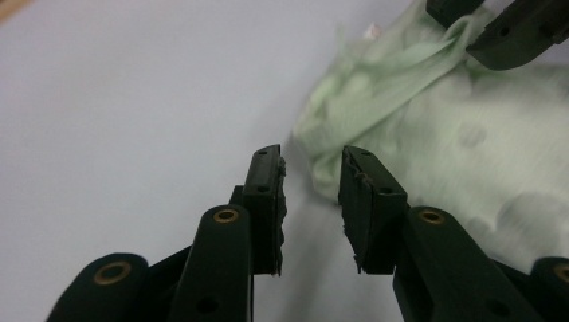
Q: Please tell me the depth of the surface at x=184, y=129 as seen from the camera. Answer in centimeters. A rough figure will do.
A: 17 cm
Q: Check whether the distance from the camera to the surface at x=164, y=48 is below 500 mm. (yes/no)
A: yes
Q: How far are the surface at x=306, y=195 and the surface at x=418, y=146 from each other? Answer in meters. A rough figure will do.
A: 0.05 m
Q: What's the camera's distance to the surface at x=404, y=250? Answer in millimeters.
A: 72 mm
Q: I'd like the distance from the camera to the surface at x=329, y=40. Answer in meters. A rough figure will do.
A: 0.18 m
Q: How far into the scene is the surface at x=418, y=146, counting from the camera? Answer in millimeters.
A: 114 mm
